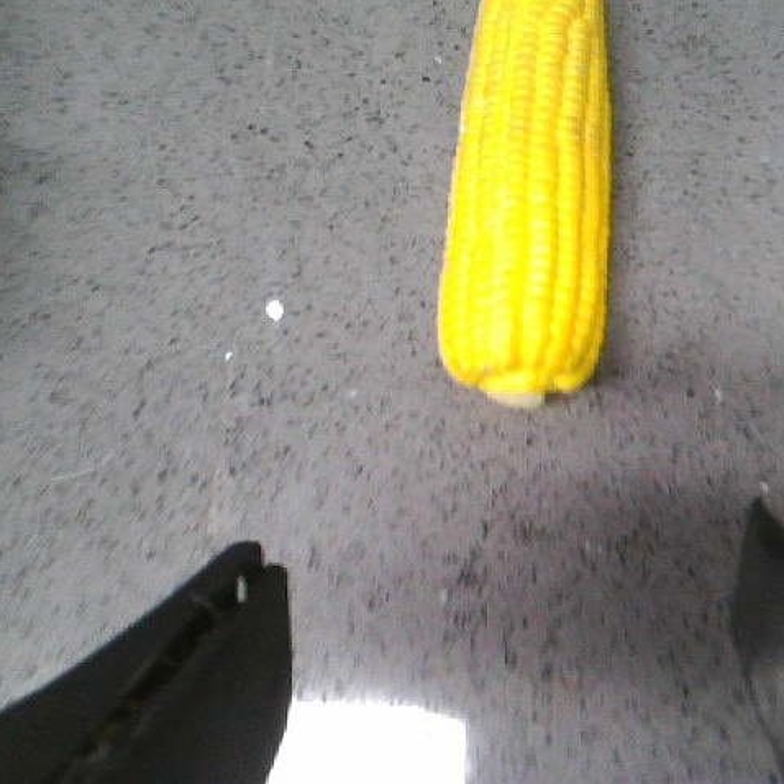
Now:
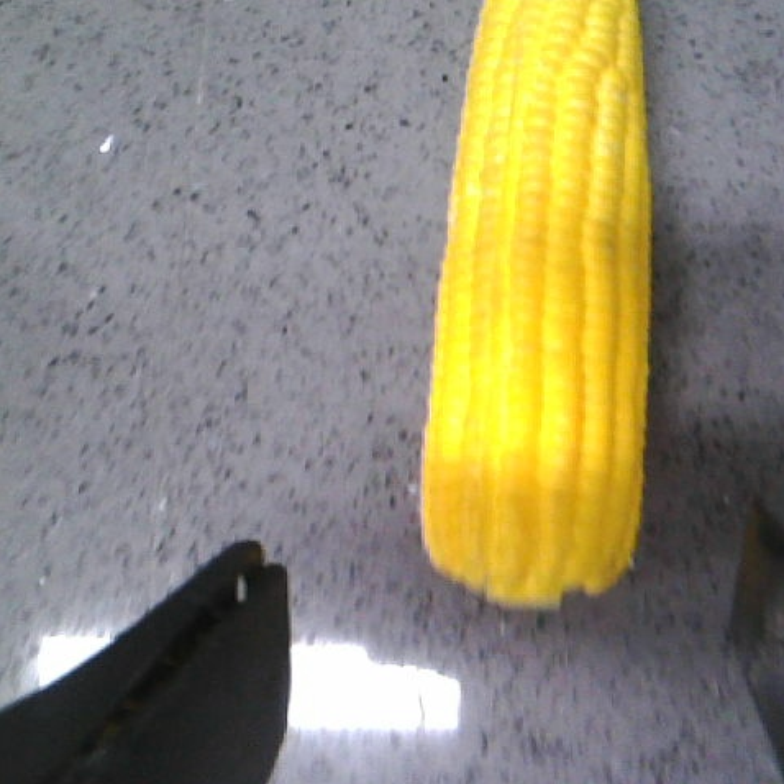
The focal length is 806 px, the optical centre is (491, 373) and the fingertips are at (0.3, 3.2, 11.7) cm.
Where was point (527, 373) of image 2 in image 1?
[517, 218]
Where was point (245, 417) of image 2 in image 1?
[300, 290]
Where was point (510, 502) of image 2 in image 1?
[506, 305]
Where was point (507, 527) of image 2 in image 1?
[503, 322]
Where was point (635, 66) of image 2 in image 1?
[597, 19]
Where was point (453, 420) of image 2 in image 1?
[463, 258]
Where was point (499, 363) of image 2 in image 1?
[497, 213]
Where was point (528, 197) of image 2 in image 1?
[518, 100]
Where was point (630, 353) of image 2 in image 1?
[594, 212]
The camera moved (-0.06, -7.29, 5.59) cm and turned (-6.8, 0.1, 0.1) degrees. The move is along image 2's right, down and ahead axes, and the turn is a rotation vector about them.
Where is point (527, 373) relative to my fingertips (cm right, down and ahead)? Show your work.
Match in image 1: (517, 218)
Lens distortion: small
Corrected for the turn = (517, 218) rotated by (6.8, -0.1, -0.1) degrees = (516, 116)
Disparity in y = 116 - 373 = -257 px
Pixels from centre = 116 - 373 = -257 px
Depth = (focal length * move down - pixels from centre * move ahead) / disparity = (806 * (-7.29) - (-257) * 5.59) / (-257) = (-5875.74 - (-1436.63)) / (-257) = -4439.11 / (-257) = 17.3 cm
Right of the camera = (x - centre x) * depth / focal length = (527 - 491) * 17.3 / 806 = 0.8 cm
Down from the camera = (y - centre y) * depth / focal length = (373 - 373) * 17.3 / 806 = 0.0 cm
Offset = (right, down, depth) - fingertips = (0.8, 0.0, 17.3) - (0.3, 3.2, 11.7) = (0.5, -3.2, 5.6) cm
Is that point where the fingertips would close? no
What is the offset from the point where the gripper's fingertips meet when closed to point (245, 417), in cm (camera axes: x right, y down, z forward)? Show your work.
Match in image 1: (300, 290)
Lens distortion: small
Corrected for the turn = (300, 290) rotated by (6.8, -0.1, -0.1) degrees = (295, 192)
Disparity in y = 192 - 417 = -225 px
Pixels from centre = 192 - 373 = -181 px
Depth = (focal length * move down - pixels from centre * move ahead) / disparity = (806 * (-7.29) - (-181) * 5.59) / (-225) = (-5875.74 - (-1011.79)) / (-225) = -4863.95 / (-225) = 21.6 cm
Right of the camera = (x - centre x) * depth / focal length = (245 - 491) * 21.6 / 806 = -6.6 cm
Down from the camera = (y - centre y) * depth / focal length = (417 - 373) * 21.6 / 806 = 1.2 cm
Offset = (right, down, depth) - fingertips = (-6.6, 1.2, 21.6) - (0.3, 3.2, 11.7) = (-6.9, -2.0, 9.9) cm
Is that point where the fingertips would close? no
